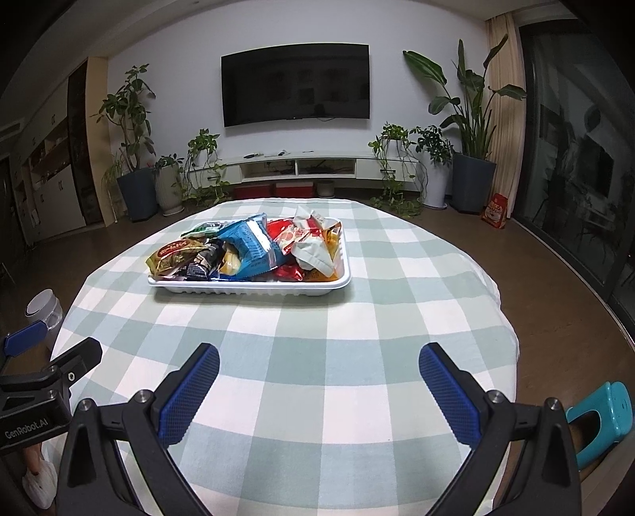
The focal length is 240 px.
* **range to point 373,99:** 1.73 metres
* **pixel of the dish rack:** Not in this picture
